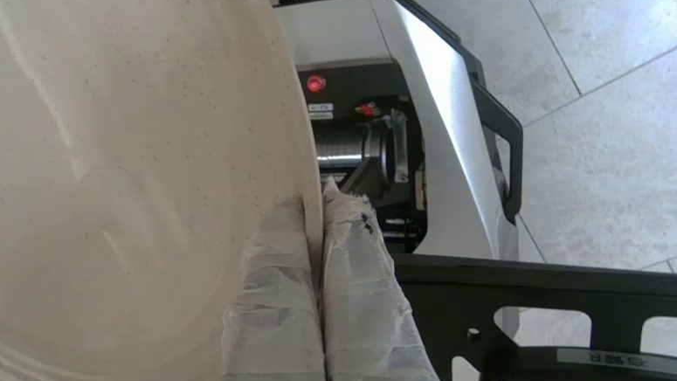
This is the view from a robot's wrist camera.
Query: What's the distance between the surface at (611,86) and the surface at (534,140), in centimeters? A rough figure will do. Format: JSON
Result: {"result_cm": 15}
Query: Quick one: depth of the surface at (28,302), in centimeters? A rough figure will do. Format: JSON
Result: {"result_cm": 19}
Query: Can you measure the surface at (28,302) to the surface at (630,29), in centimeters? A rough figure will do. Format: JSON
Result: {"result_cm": 107}
